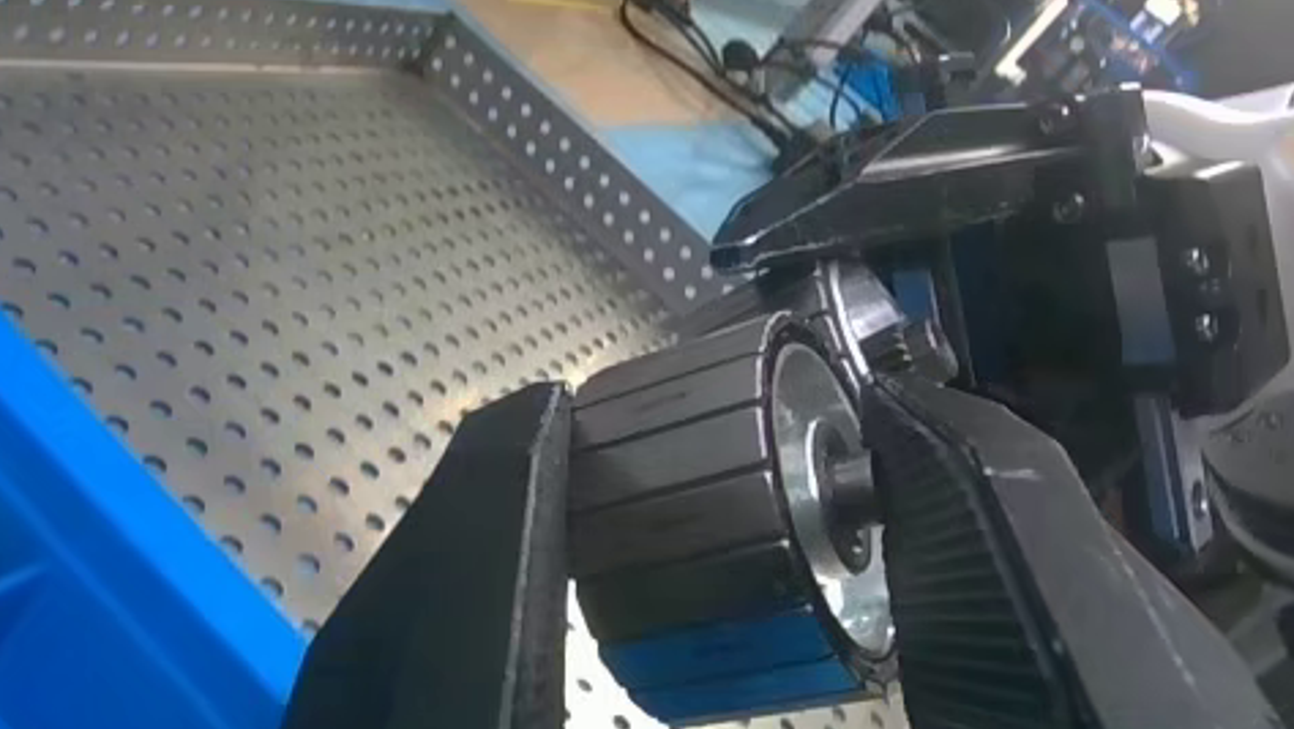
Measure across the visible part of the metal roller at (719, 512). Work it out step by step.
Real size ≈ 3.5 cm
Edges: (695, 340), (748, 710)
Size in pixels = √((748 - 695)² + (710 - 340)²) = 374 px
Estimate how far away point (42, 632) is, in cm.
18.5
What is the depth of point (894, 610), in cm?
8.8
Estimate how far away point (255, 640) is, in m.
0.177
